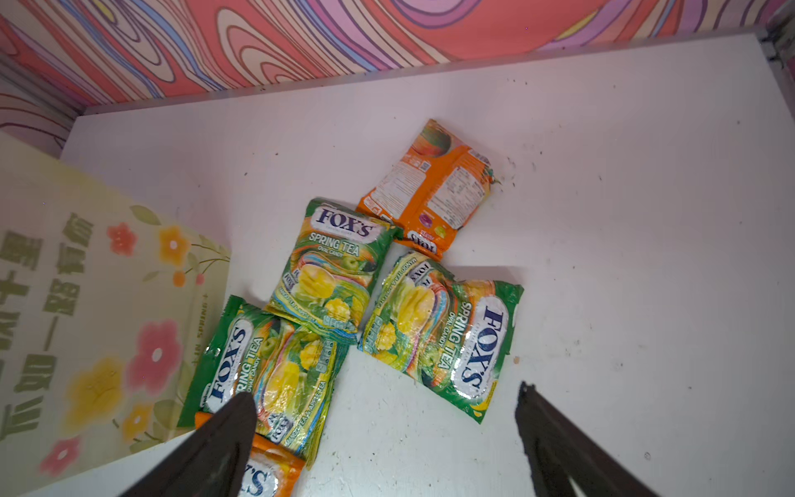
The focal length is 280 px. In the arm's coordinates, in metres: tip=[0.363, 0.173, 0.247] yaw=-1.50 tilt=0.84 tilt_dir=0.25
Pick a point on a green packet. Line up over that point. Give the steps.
Green packet: at (440, 325)
Spot straight below the gripper: (418, 372)
Error right in the image ≈ 0.025 m
Error up in the image ≈ 0.042 m
Image right, in the arm's axes = (cos(yaw), sin(yaw)) = (cos(-1.50), sin(-1.50)) = (0.071, -0.997)
Image up, in the arm's axes = (-sin(yaw), cos(yaw)) = (0.997, 0.071)
Move = error right × image right + error up × image up = 0.025 × (0.071, -0.997) + 0.042 × (0.997, 0.071) = (0.044, -0.022) m
New position = tip + move = (0.363, 0.173) + (0.044, -0.022) = (0.407, 0.151) m
Distance to move = √(0.044² + (-0.022)²) = 0.049 m
Already lined up (within 0.02 m)? 0.049 ≥ 0.02, so no
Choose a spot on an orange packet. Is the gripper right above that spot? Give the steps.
Orange packet: at (429, 195)
Spot straight below the gripper: (418, 372)
Error right in the image ≈ 0.023 m
Error up in the image ≈ 0.183 m
Image right, in the arm's axes = (cos(yaw), sin(yaw)) = (cos(-1.50), sin(-1.50)) = (0.071, -0.997)
Image up, in the arm's axes = (-sin(yaw), cos(yaw)) = (0.997, 0.071)
Move = error right × image right + error up × image up = 0.023 × (0.071, -0.997) + 0.183 × (0.997, 0.071) = (0.184, -0.010) m
New position = tip + move = (0.363, 0.173) + (0.184, -0.010) = (0.547, 0.163) m
Distance to move = √(0.184² + (-0.010)²) = 0.184 m
Lined up (within 0.02 m)? 0.184 ≥ 0.02, so no
